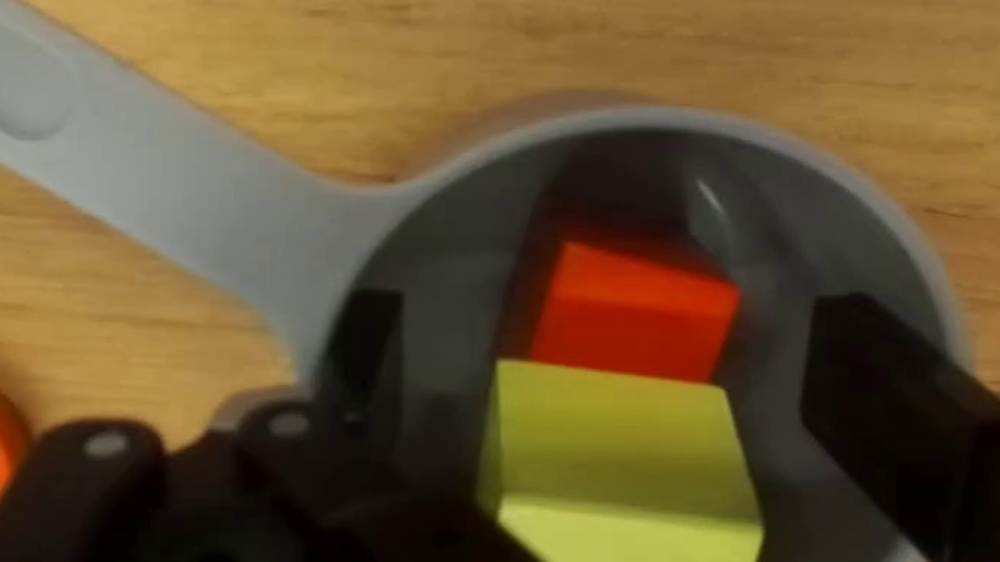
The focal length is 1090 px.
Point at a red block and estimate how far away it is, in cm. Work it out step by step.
Location: (636, 314)
Edge pixels: (544, 296), (724, 345)
Span in the image = √((724 - 544)² + (345 - 296)²) = 187 px
True span ≈ 2.9 cm
Distance from the camera = focal length × true span / span in the image = 1090 × 2.9 / 187 = 16.9 cm
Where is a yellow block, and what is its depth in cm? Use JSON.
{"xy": [621, 466], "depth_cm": 15.1}
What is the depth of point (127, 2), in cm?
18.9
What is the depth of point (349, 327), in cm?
14.4
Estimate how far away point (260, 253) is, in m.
0.143
